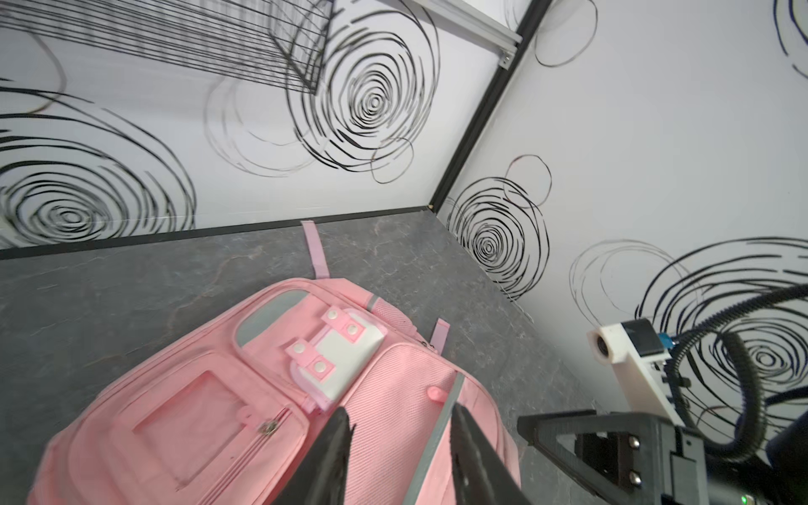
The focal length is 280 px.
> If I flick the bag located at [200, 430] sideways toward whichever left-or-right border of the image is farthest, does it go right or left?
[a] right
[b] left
a
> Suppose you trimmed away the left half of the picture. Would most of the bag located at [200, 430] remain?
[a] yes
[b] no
b
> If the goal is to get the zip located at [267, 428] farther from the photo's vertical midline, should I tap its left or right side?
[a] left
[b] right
b
